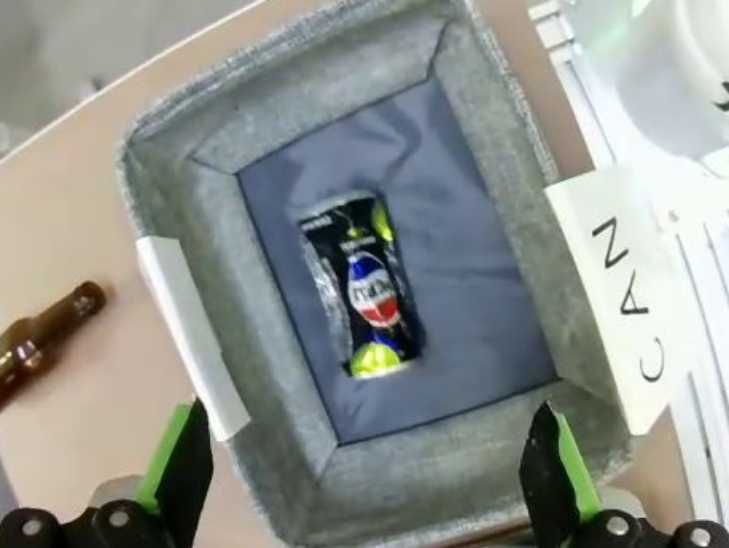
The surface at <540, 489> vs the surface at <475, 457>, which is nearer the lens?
surface at <540, 489>
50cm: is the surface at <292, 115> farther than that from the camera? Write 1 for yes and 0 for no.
0
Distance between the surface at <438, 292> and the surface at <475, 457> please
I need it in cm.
11.0
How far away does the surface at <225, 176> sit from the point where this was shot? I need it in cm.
38.8
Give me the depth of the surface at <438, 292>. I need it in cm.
37.9
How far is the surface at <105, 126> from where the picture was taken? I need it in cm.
40.7
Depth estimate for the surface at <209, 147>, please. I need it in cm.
35.9
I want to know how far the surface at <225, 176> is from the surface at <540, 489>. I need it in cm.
31.9
